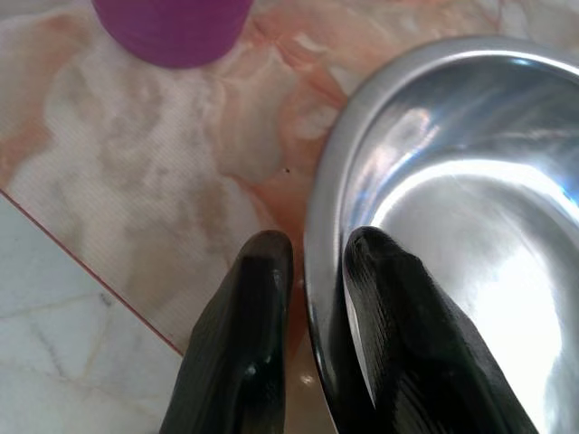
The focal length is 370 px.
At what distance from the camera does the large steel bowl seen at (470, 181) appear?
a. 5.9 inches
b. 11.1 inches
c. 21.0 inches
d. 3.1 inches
a.
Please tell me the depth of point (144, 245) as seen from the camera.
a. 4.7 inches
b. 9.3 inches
a.
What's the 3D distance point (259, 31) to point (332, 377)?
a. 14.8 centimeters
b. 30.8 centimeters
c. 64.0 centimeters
a.
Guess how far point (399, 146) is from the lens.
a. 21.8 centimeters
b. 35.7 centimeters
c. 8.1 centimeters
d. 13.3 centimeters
d.
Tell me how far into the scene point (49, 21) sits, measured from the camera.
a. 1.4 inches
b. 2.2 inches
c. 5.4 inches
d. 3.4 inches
c.
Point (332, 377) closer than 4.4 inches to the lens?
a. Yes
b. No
a.
